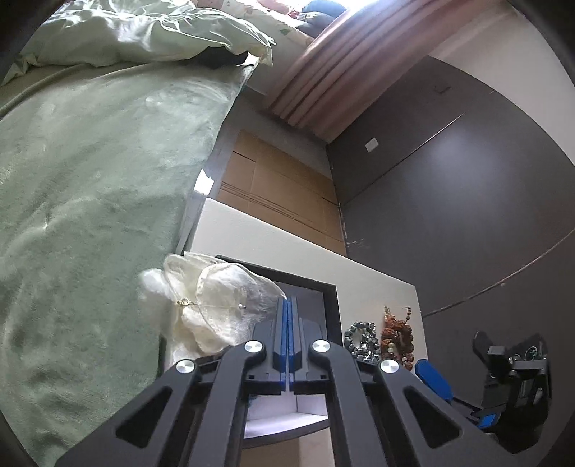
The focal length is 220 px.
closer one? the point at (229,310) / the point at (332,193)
It's the point at (229,310).
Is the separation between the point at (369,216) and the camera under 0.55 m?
No.
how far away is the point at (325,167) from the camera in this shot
It's about 1.465 m away.
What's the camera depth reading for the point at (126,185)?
0.163 m, roughly.
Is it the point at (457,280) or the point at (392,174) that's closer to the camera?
The point at (457,280), by the look of it.
